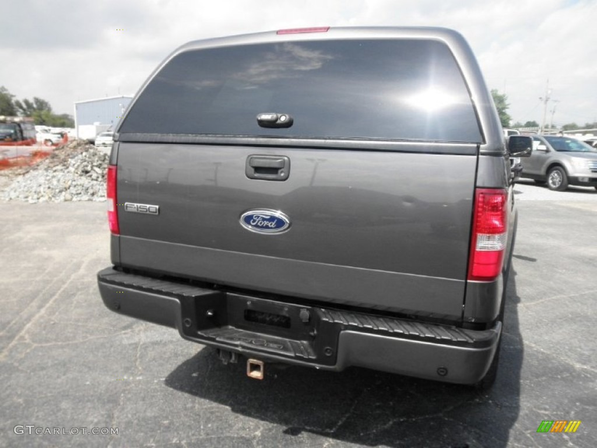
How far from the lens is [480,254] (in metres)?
2.17

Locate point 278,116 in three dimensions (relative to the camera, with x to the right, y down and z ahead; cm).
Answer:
(-10, -55, 250)

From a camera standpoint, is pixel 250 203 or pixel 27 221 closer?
pixel 250 203

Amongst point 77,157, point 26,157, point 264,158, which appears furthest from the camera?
point 26,157

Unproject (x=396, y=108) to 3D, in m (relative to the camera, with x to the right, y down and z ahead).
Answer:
(0.48, -0.56, 2.34)

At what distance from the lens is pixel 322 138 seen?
2.39 metres

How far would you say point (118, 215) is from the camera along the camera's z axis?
9.52 feet

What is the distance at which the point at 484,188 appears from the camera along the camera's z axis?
2.13 m

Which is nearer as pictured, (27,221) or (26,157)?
(27,221)

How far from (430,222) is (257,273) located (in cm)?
94

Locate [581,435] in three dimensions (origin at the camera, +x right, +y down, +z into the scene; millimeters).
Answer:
(1607, 1200, 2746)

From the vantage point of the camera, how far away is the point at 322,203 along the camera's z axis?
7.75ft

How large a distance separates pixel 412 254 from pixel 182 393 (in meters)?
1.84

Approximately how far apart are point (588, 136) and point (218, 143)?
42275mm

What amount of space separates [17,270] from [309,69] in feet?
15.7

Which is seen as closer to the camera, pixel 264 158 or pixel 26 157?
pixel 264 158

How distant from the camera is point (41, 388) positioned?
3.18 m

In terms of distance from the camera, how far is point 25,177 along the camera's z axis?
492 inches

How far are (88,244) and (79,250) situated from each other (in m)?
0.39

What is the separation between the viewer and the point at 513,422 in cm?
287

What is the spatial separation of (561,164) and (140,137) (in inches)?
595

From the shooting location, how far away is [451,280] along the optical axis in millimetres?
2211

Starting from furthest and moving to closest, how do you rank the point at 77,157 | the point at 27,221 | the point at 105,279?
1. the point at 77,157
2. the point at 27,221
3. the point at 105,279
